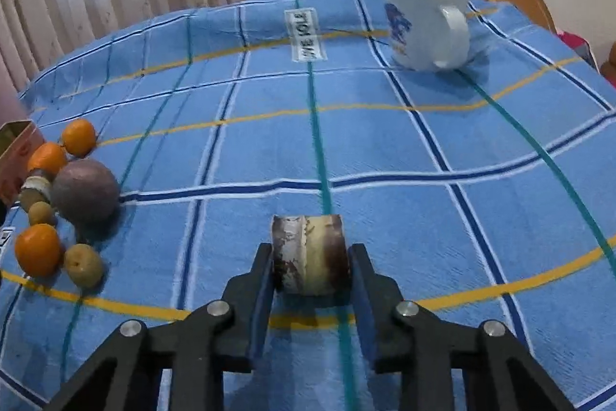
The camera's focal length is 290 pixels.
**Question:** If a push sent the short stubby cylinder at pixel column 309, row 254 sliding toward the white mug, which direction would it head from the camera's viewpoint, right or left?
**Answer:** right

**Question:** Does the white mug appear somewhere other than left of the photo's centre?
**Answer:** yes

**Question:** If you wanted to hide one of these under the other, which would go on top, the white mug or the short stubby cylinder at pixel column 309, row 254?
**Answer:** the white mug

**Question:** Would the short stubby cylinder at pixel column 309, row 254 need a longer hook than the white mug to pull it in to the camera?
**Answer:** no

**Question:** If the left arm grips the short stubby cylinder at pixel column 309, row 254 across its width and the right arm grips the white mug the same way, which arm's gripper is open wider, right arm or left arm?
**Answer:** right arm

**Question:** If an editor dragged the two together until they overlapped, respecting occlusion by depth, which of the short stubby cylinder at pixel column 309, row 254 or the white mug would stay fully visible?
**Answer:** the short stubby cylinder

